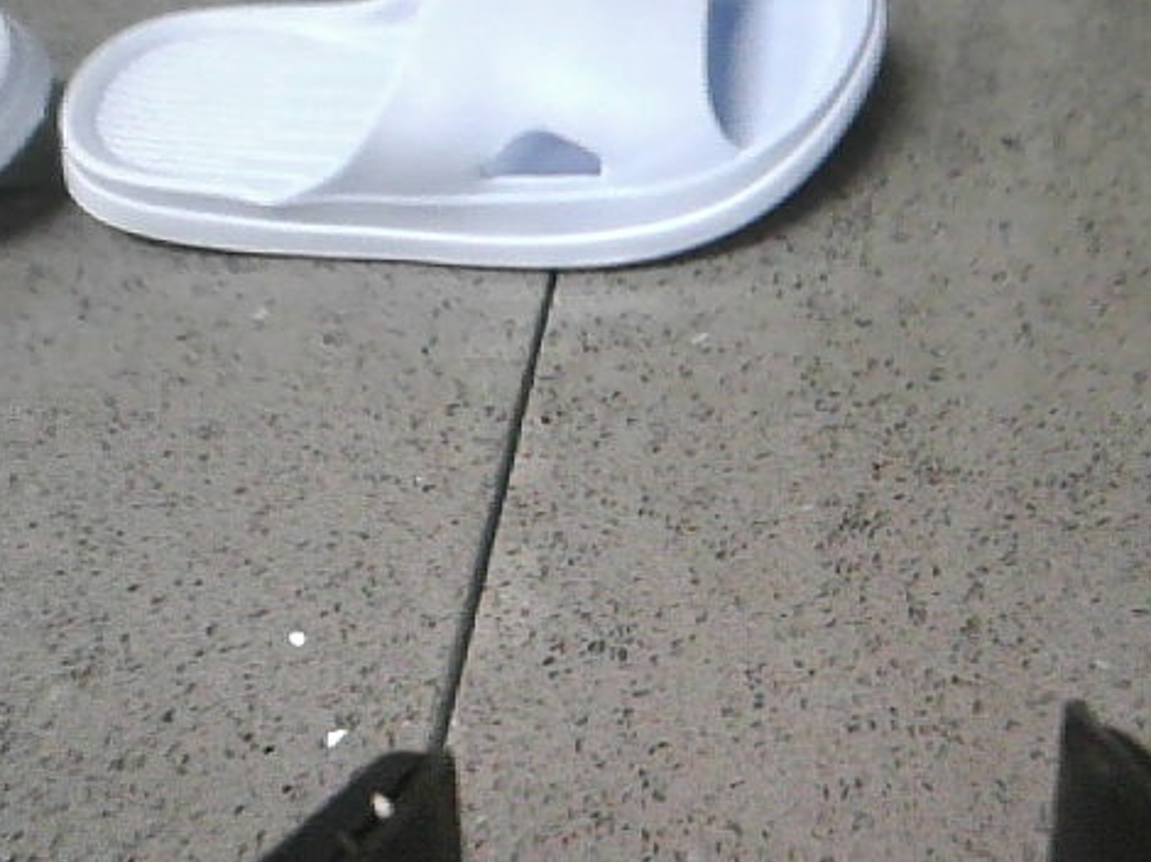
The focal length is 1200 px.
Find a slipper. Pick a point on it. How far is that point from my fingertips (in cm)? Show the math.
Where the fingertips would meet: at (758, 831), depth ≈ 11.7 cm
Slipper: at (542, 101), depth ≈ 30.6 cm
Forward = object depth − fingertip depth = 30.6 − 11.7 = 18.9 cm
Right of the fingertips ≈ -5.0 cm
Down from the fingertips ≈ -13.3 cm
Straight-line distance = √(forward² + right² + down²) = √(18.9² + (-5.0)² + (-13.3)²) = 23.6 cm
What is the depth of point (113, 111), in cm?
35.0
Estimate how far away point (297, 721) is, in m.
0.260
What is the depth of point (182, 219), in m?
0.337
